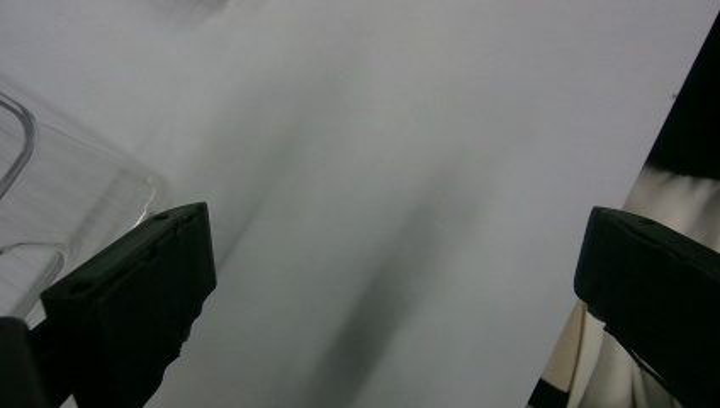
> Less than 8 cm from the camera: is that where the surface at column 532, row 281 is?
no
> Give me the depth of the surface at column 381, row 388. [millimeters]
161 mm
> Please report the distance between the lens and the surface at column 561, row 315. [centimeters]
17.0 cm
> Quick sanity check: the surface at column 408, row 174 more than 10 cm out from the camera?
yes
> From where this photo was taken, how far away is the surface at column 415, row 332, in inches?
6.5 in
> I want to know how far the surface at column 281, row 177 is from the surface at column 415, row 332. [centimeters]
9.4 cm
